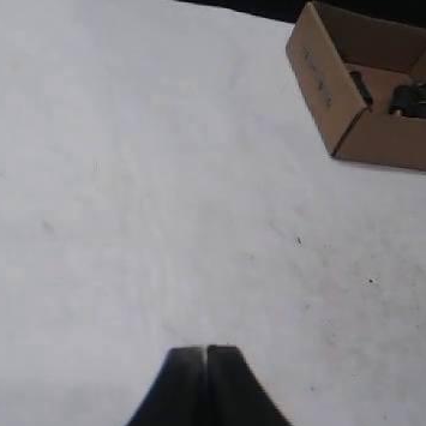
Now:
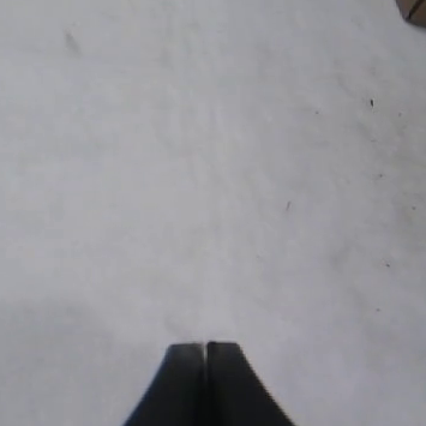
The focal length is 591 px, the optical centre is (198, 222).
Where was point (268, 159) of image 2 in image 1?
[210, 305]
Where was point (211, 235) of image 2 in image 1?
hidden
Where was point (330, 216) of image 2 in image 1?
[263, 351]
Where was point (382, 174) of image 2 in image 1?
[308, 305]
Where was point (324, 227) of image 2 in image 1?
[258, 361]
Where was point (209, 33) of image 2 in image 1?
[160, 198]
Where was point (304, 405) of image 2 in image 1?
out of view
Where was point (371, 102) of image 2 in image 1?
[298, 239]
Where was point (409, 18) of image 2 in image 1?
[334, 155]
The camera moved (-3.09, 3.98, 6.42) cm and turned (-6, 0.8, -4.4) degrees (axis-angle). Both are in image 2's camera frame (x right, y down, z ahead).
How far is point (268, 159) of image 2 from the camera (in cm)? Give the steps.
Same point in image 1: (210, 305)
Lens distortion: small
Corrected for the turn = (210, 305) rotated by (6, -0.8, 4.4) degrees = (198, 243)
Disparity in y = 243 - 159 = 84 px
Pixels from centre = 243 - 222 = 21 px
Depth = (focal length * move down - pixels from centre * move ahead) / disparity = (591 * 3.98 - 21 * 6.42) / 84 = (2352.18 - 134.82) / 84 = 2217.36 / 84 = 26.4 cm
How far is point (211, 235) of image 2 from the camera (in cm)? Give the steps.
Same point in image 1: hidden, so can't triangulate
Estimated depth ~ 22.6 cm
